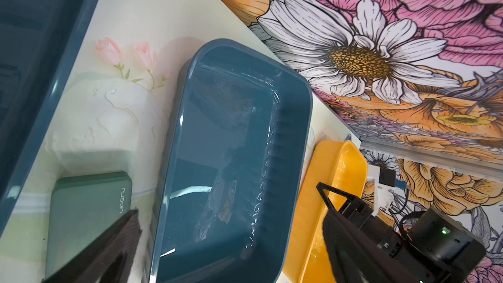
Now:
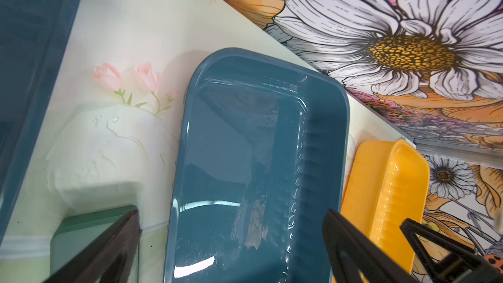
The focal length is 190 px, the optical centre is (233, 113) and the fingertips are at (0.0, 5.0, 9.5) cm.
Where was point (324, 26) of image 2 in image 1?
[298, 31]
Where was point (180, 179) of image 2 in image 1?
[174, 155]
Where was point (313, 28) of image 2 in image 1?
[290, 32]
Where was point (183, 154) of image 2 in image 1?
[178, 132]
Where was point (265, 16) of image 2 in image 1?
[251, 15]
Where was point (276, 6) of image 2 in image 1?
[261, 8]
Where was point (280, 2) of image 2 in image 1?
[265, 6]
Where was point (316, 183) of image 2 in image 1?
[282, 164]
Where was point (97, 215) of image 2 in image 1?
[90, 177]
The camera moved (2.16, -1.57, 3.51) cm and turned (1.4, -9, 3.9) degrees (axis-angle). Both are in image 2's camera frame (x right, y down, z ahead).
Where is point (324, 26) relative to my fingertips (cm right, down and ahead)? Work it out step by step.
Match in image 1: (298, 31)
Lens distortion: small
With the camera's turn undone = (298, 31) rotated by (-1.4, 9, -3.9) degrees = (326, 26)
Disparity in x = 326 - 324 = 2 px, too small to triangulate
Estimated depth: about 25.3 cm
Right of the camera: about 12.1 cm
Down from the camera: about -10.8 cm
From the fingertips = (right, down, depth) - fingertips = (12.1, -10.8, 25.3) - (0.0, 5.0, 9.5) = (12.1, -15.8, 15.8) cm
Is that point where the fingertips would close? no
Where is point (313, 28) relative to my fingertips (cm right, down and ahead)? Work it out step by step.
Match in image 1: (290, 32)
Lens distortion: small
With the camera's turn undone = (290, 32) rotated by (-1.4, 9, -3.9) degrees = (318, 28)
Disparity in x = 318 - 313 = 5 px, too small to triangulate
Estimated depth: about 26.3 cm
Right of the camera: about 11.1 cm
Down from the camera: about -11.0 cm
From the fingertips = (right, down, depth) - fingertips = (11.1, -11.0, 26.3) - (0.0, 5.0, 9.5) = (11.1, -16.0, 16.8) cm
Is that point where the fingertips would close? no
